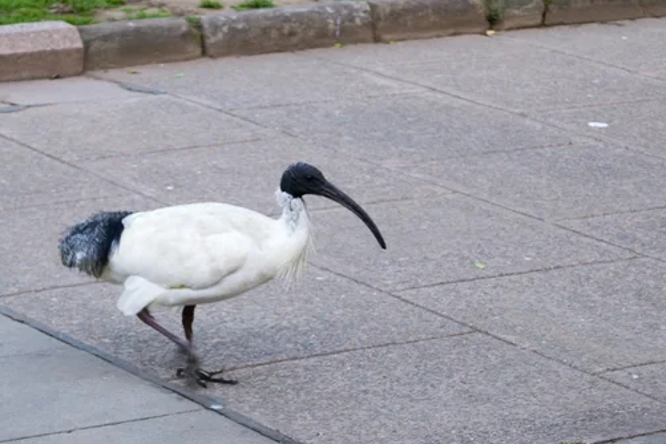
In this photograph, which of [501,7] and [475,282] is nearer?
[475,282]

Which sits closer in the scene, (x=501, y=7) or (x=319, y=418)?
(x=319, y=418)

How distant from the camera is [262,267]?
9.68 meters

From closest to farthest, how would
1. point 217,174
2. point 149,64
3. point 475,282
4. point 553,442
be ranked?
point 553,442 < point 475,282 < point 217,174 < point 149,64

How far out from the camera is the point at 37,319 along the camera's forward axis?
10.9 m

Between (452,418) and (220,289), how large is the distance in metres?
1.05

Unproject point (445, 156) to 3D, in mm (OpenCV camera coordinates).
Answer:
(713, -415, 15480)

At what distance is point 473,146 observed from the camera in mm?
15856

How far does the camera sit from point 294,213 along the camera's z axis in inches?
388

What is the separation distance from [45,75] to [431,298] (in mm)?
6931

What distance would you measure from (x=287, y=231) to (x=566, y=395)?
4.27 feet

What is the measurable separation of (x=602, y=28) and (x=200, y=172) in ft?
27.2

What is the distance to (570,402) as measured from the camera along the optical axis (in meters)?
9.76

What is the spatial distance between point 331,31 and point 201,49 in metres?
1.36

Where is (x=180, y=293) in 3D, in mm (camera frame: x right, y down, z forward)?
(-599, 279, 9613)

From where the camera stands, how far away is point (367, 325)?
11036mm

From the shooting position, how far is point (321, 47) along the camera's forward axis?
20.1m

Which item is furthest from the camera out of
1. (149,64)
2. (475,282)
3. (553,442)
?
(149,64)

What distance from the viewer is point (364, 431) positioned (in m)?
9.18

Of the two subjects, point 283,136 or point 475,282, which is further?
point 283,136

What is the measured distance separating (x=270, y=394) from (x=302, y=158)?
5454 millimetres

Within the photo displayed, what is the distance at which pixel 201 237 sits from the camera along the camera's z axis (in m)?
9.64

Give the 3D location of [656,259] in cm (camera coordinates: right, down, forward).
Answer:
(167, 20, 1269)
